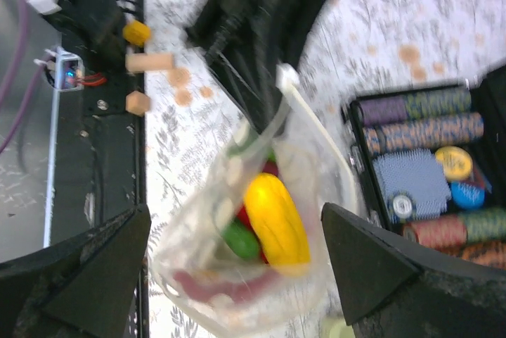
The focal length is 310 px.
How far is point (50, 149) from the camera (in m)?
0.47
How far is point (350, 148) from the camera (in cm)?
46.8
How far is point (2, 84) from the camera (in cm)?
49.7
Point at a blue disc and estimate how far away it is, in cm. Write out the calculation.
Position in the image: (466, 193)
Endpoints: (451, 192), (483, 200)
Size in pixels = sqrt((483 - 451)**2 + (200 - 192)**2) = 33 px
Real size ~ 4.8 cm
Depth = focal length * real size / size in pixels = 310 * 4.8 / 33 = 45.1 cm
